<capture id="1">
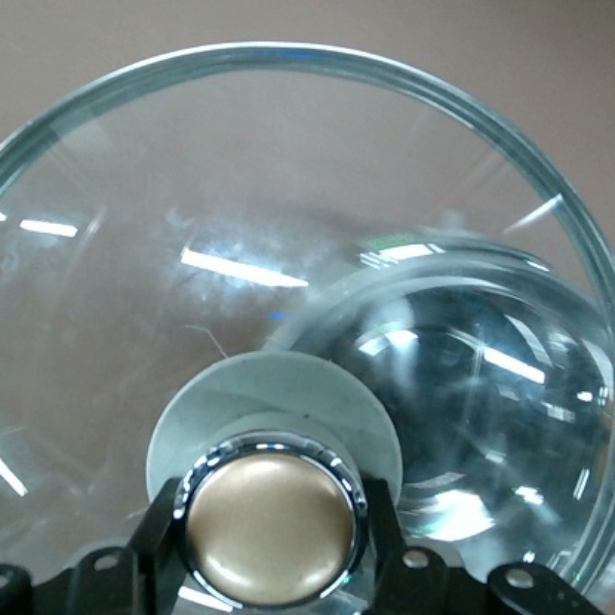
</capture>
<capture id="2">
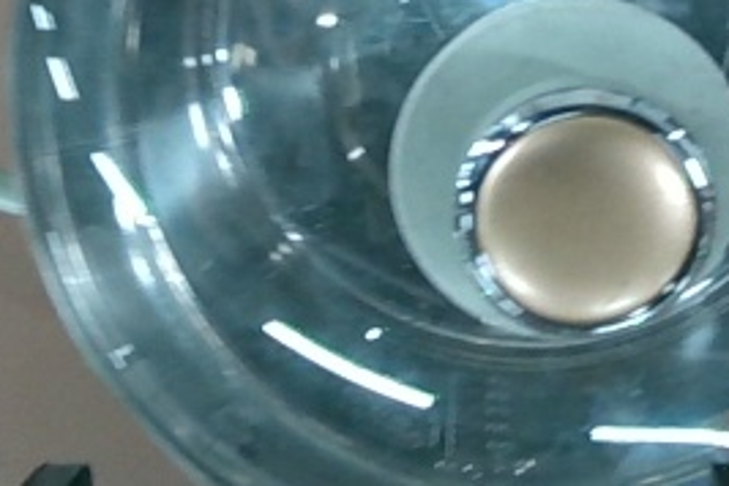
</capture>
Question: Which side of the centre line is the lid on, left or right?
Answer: right

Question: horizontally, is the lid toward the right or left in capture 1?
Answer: left

